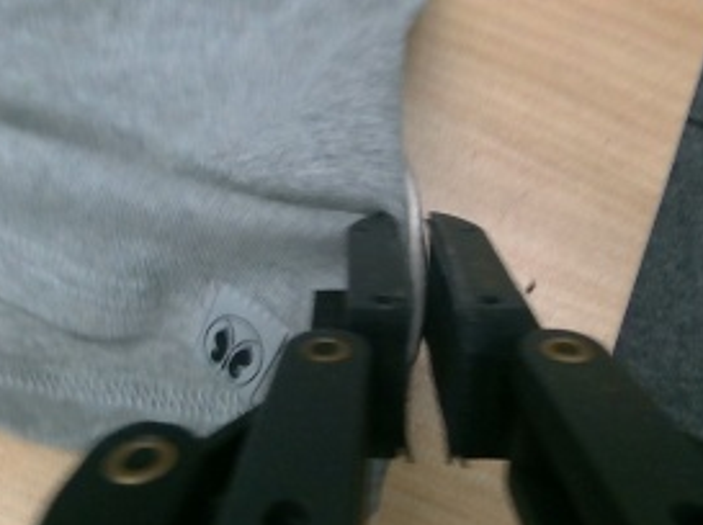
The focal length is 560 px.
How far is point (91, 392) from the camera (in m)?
0.122
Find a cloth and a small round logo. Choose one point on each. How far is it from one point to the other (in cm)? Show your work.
Cloth: pixel (112, 153), depth ≈ 13.9 cm
Small round logo: pixel (233, 348), depth ≈ 12.3 cm
Offset across the image ≈ 5.7 cm
Depth offset = 13.9 − 12.3 = 1.6 cm
Total distance = √(offset across the image² + depth offset²) = √(5.7² + 1.6²) = 5.9 cm
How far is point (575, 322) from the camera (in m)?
0.147
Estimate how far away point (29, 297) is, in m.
0.129
